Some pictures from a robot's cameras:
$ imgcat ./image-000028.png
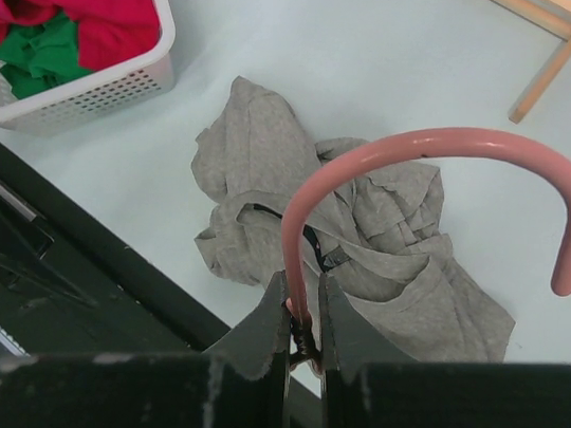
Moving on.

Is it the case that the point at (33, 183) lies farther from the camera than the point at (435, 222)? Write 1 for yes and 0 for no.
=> 1
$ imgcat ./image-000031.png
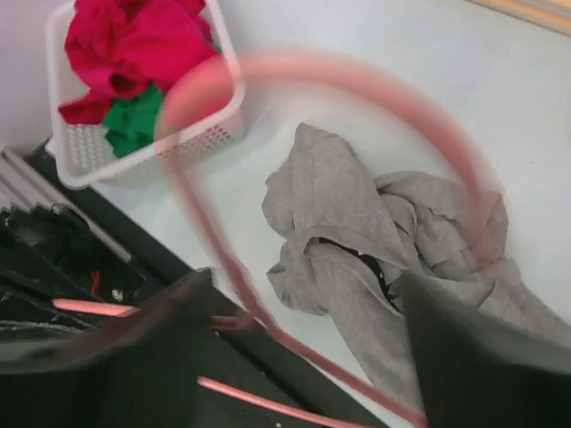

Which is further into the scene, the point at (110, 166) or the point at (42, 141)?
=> point at (42, 141)
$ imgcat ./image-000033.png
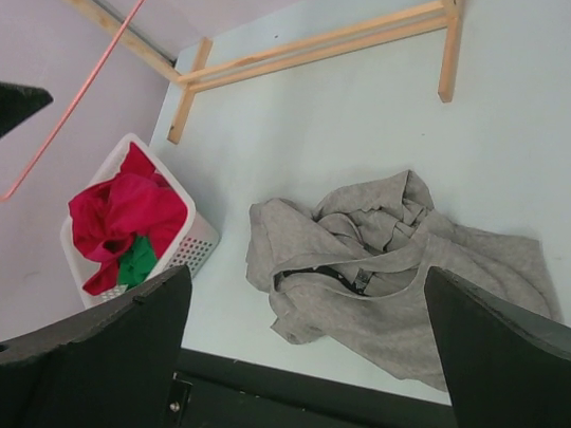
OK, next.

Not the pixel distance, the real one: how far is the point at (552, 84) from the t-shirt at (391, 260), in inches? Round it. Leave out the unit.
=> 11
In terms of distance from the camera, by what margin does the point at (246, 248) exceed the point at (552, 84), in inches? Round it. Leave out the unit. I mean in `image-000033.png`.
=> 8
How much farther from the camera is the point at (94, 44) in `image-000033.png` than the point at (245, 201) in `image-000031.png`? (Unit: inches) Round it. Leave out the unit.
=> 16
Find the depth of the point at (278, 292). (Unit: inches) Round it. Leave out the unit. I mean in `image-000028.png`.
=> 5
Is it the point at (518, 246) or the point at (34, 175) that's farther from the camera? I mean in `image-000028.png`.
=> point at (34, 175)
